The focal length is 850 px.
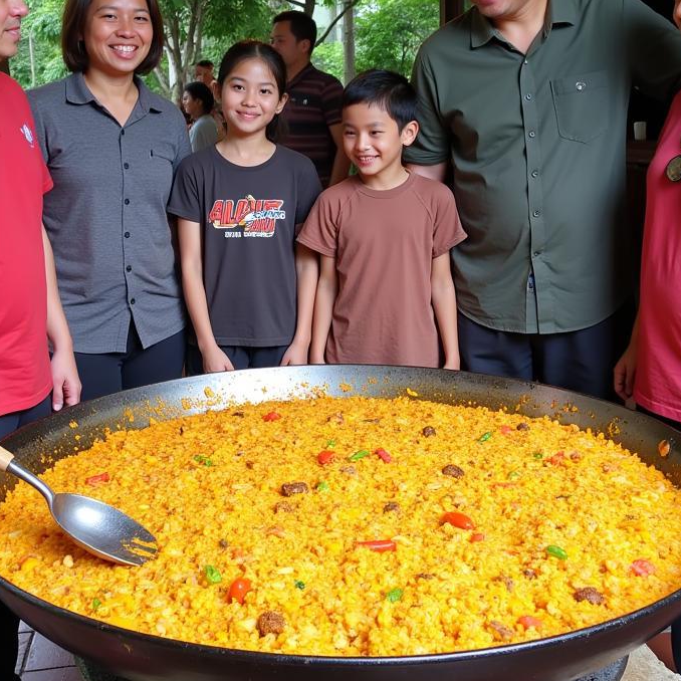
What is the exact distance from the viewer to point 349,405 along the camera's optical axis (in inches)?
79.7

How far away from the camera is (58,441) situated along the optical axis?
1.74 metres

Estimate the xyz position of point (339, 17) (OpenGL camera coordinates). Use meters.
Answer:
(-0.01, 6.24, -16.05)

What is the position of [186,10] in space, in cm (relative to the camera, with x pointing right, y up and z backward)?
(-304, 651, -1628)

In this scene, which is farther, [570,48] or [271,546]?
[570,48]

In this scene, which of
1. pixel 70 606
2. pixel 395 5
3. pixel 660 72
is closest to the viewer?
pixel 70 606

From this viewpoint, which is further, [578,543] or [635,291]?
[635,291]

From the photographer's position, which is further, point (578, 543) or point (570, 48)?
point (570, 48)

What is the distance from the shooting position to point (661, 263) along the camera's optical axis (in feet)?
6.30

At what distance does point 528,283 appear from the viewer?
2.36 meters

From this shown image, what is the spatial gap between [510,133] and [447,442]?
3.18ft

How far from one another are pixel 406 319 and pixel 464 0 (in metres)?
6.40

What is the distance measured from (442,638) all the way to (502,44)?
67.9 inches

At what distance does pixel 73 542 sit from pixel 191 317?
48.4 inches

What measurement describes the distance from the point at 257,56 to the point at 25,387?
4.21 feet

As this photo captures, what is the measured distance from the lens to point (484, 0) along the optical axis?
7.30ft

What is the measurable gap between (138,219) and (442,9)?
6.78 meters

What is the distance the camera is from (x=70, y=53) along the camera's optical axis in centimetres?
239

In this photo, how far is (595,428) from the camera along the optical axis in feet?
5.98

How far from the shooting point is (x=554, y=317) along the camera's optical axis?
2367 mm

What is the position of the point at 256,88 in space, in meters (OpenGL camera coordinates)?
(-0.26, 0.77, -2.54)

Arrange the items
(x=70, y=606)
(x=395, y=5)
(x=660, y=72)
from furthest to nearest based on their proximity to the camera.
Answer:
(x=395, y=5), (x=660, y=72), (x=70, y=606)

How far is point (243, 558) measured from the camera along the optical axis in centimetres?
131
